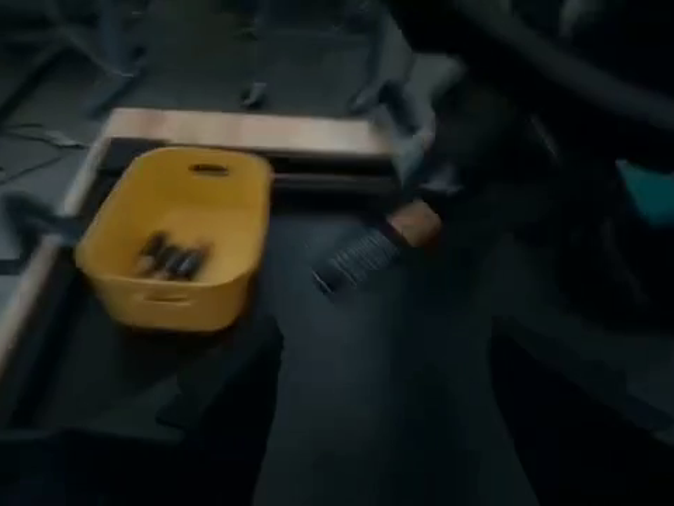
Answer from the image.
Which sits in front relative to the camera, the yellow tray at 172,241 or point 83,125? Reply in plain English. Measured from the camera, the closer of the yellow tray at 172,241 and point 83,125 is the yellow tray at 172,241.
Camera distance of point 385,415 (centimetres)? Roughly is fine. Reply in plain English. From where the picture was taken, point 385,415 is about 28 cm away.
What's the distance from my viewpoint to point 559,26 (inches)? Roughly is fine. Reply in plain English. The estimated depth of point 559,26 from the camera is 6 in.
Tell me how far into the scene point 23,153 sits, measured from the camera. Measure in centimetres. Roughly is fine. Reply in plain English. The camera sees point 23,153 at a depth of 180 cm.
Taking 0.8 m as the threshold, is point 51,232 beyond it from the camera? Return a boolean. False
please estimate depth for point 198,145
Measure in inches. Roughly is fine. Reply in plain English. The depth of point 198,145 is 17 in.
